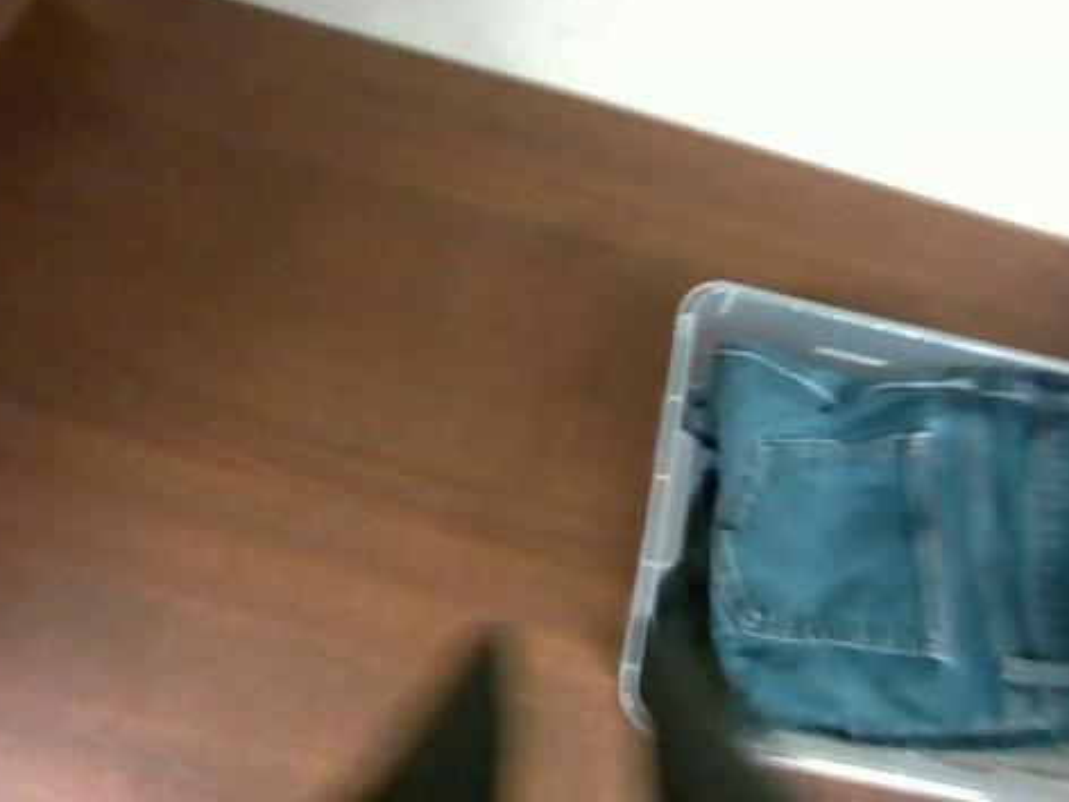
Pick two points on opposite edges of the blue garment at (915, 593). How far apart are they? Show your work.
Actual size: about 22.6 cm
Edges: (913, 744), (919, 374)
Apparent size = sqrt((919 - 913)^2 + (744 - 374)^2) = 370 px
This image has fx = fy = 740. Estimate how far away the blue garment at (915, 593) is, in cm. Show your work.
Depth = focal length * actual size / apparent size = 740 * 22.6 / 370 = 45.2 cm
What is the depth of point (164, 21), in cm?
67.2
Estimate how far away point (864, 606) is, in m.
0.45
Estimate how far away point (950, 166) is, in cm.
65.7
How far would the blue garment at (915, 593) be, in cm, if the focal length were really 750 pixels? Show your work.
Depth = focal length * actual size / apparent size = 750 * 22.6 / 370 = 45.8 cm
